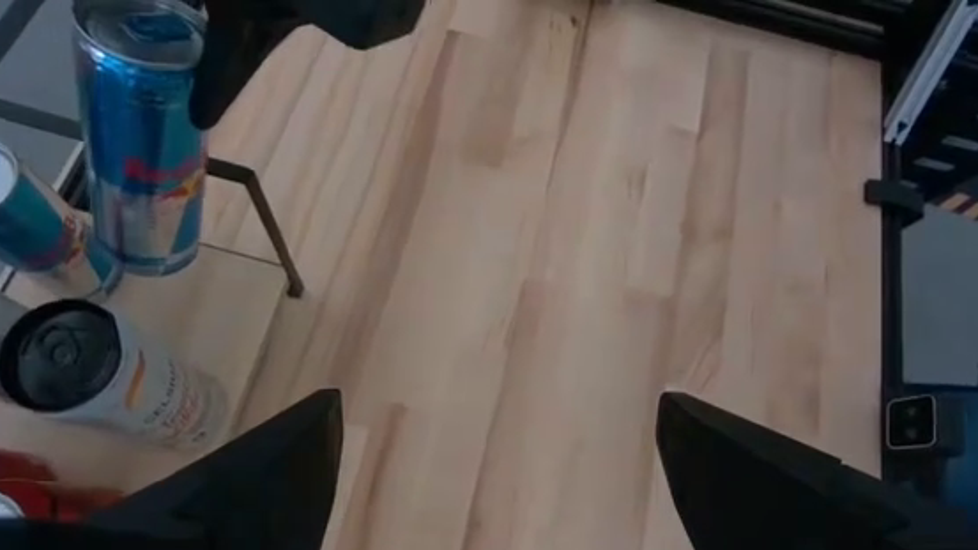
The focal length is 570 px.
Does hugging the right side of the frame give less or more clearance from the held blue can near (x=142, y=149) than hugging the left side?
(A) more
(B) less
(A)
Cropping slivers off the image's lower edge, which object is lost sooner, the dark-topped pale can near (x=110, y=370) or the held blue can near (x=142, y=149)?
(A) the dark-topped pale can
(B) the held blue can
(A)
